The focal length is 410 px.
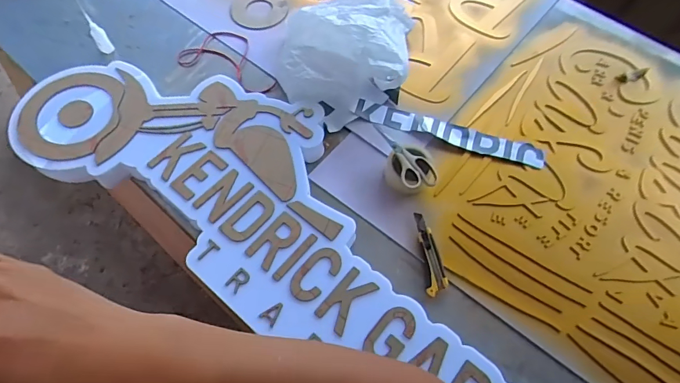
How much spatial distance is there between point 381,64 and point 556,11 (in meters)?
0.649

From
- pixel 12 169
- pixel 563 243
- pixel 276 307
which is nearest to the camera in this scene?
pixel 276 307

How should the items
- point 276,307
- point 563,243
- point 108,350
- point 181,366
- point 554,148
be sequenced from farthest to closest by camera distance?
point 554,148, point 563,243, point 276,307, point 181,366, point 108,350

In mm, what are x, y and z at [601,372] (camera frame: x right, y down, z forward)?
(490, 339, 774)

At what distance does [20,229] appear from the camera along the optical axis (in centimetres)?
164.2

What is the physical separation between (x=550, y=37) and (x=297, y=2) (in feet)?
2.326

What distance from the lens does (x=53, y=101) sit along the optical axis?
916 mm

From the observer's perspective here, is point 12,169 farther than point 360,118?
Yes

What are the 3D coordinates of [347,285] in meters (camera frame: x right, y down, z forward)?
(0.014, 0.170, 0.750)

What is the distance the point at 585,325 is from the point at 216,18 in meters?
1.158

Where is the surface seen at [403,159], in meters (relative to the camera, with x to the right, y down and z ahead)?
(0.135, -0.067, 0.879)

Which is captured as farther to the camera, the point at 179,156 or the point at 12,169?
the point at 12,169

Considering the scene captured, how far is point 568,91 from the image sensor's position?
1.046 metres

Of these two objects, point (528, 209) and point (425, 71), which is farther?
point (425, 71)

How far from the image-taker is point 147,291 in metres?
1.540

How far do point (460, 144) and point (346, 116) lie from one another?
0.899ft

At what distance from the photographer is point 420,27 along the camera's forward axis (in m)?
1.152

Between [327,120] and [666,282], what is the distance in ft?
2.518

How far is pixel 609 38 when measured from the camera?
3.719 feet

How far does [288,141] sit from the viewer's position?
89.0 cm

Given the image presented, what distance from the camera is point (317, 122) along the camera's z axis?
0.913 metres

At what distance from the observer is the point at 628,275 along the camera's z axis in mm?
805

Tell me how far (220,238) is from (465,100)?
2.220 ft
